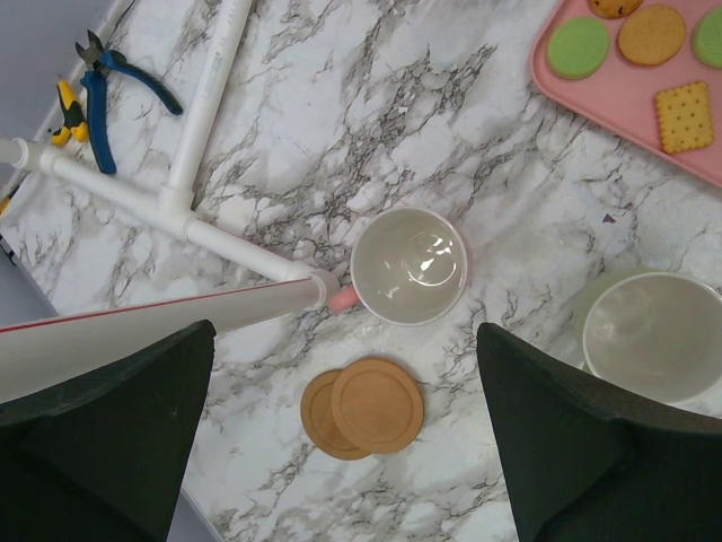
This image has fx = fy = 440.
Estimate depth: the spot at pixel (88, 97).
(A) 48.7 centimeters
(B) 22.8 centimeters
A
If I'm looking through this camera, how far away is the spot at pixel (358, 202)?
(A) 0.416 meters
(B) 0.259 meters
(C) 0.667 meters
A
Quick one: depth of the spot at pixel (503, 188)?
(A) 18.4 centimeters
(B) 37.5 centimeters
B
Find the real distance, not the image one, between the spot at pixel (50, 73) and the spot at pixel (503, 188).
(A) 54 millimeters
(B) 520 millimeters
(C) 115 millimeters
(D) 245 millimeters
B
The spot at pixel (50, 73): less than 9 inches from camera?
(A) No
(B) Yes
A
